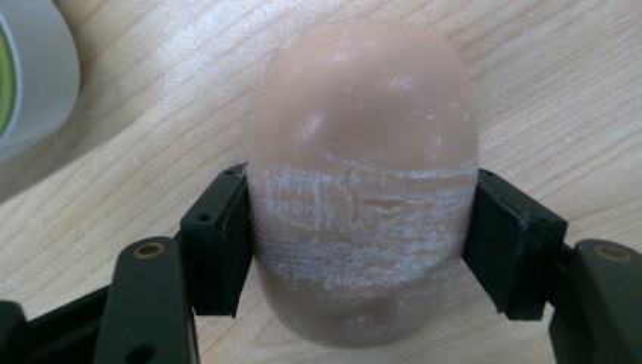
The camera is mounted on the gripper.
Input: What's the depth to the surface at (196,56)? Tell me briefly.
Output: 9 centimetres, roughly.
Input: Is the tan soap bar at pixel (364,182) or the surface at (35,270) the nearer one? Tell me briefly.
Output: The tan soap bar at pixel (364,182), I think.
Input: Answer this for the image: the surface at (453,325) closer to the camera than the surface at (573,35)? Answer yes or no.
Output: No.
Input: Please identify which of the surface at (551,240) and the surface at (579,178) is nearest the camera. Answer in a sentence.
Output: The surface at (551,240) is closer to the camera.
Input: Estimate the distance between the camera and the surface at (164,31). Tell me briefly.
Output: Roughly 9 centimetres.
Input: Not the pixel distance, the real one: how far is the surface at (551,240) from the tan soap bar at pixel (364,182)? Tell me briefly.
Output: Straight line: 4 centimetres.
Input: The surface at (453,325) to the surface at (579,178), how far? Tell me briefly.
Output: roughly 6 centimetres
